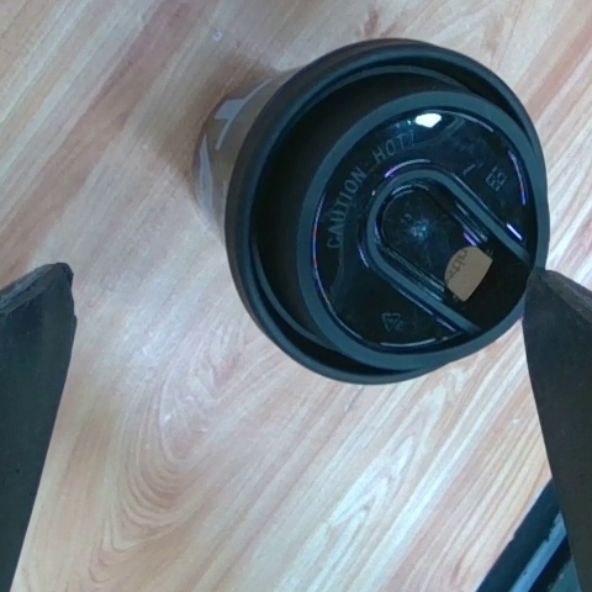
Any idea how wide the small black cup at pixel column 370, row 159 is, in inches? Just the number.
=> 3.3
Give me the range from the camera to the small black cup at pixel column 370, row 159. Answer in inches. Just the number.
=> 7.3
